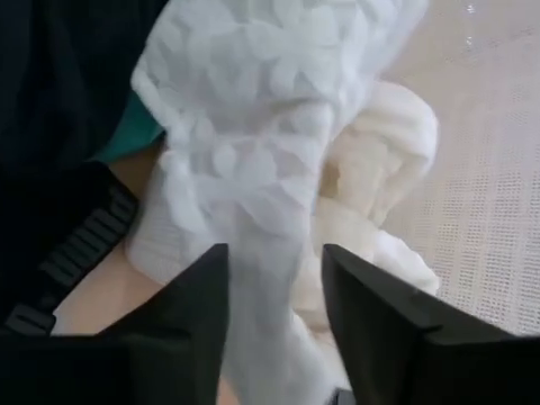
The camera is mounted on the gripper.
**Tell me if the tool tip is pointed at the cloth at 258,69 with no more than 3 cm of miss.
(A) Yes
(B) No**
B

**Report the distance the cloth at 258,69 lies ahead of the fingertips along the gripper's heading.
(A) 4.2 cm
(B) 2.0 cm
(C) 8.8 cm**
B

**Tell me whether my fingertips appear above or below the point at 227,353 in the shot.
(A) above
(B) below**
A

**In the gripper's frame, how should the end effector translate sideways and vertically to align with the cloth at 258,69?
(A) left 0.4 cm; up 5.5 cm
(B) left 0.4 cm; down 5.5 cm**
A

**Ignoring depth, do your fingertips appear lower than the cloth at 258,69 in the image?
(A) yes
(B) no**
A

